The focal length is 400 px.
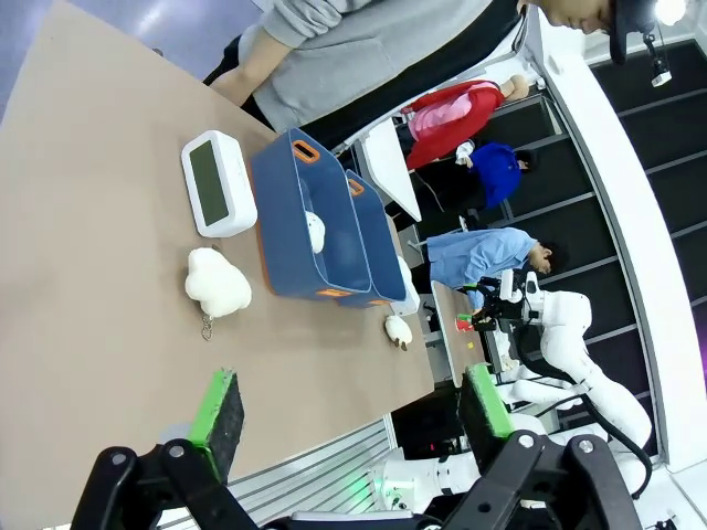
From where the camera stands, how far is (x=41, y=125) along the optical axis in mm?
304

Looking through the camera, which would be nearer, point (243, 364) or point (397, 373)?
point (243, 364)

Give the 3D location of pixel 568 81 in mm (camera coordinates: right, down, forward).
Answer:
(2804, -2474, 4288)

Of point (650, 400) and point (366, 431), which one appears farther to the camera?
point (650, 400)

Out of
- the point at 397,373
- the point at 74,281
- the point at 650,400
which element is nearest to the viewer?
the point at 74,281

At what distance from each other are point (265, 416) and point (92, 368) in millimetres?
255

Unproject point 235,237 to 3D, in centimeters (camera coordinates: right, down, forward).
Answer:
(-17.1, -4.8, 56.7)

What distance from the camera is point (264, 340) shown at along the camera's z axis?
0.556 metres

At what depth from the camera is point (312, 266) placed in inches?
21.99

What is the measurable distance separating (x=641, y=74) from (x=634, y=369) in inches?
144.42

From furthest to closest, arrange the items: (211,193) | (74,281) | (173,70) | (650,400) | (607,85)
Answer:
1. (607,85)
2. (650,400)
3. (173,70)
4. (211,193)
5. (74,281)

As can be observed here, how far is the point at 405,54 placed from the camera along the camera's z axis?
663mm

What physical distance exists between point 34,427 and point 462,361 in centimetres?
219.2

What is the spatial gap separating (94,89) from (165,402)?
37.4cm

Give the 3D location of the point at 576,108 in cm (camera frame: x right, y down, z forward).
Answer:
(281.3, -204.7, 422.6)

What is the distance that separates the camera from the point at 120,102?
0.416 meters

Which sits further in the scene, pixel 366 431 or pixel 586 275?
pixel 586 275

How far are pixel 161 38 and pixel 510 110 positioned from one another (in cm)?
480.6

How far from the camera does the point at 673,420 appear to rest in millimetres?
3152

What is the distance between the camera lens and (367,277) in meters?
0.730

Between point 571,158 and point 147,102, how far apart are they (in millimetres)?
5217

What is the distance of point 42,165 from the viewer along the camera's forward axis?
0.992 ft

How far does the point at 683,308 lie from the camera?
3.339 metres
